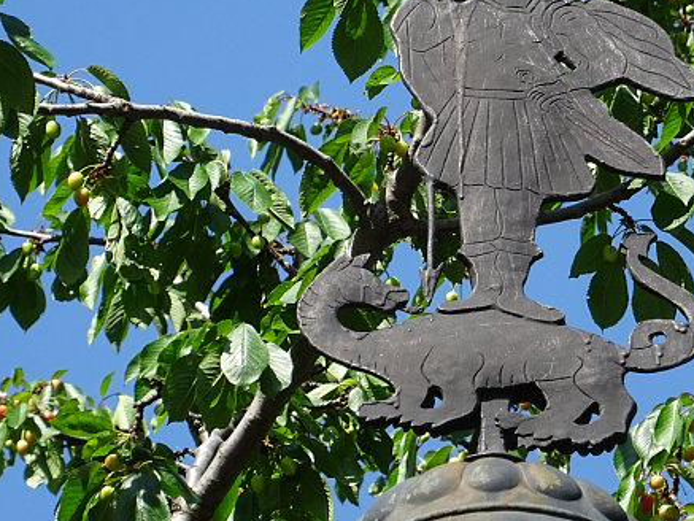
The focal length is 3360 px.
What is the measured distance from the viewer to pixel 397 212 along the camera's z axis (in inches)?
417

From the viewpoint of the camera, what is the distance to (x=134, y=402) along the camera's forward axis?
11.0m

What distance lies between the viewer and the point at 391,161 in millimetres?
11269

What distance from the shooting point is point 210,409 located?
32.8 ft

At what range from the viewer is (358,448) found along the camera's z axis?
12.0 meters

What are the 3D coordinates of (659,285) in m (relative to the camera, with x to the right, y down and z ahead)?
(0.49, 0.04, 5.21)

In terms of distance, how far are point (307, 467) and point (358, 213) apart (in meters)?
1.08

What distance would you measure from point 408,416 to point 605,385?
300 mm

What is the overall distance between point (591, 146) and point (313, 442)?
229 inches

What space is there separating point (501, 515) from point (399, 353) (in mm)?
619

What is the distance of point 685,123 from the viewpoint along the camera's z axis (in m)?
11.8

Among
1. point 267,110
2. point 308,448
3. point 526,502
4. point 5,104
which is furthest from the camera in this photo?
point 267,110

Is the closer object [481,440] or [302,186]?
[481,440]

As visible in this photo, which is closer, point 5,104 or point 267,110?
point 5,104

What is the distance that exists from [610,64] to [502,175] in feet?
1.42

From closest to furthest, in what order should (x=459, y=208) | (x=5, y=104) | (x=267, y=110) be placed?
(x=459, y=208) < (x=5, y=104) < (x=267, y=110)

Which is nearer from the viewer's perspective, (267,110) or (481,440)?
(481,440)

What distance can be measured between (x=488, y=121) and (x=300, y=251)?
6202mm

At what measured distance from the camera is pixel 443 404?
15.8ft

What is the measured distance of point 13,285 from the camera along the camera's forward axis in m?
12.2

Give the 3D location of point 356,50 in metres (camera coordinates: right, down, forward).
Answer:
(0.03, -0.66, 10.45)

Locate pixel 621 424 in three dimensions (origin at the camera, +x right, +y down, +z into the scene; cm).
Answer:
(39, 24, 482)

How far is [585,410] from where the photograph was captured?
4.83 metres
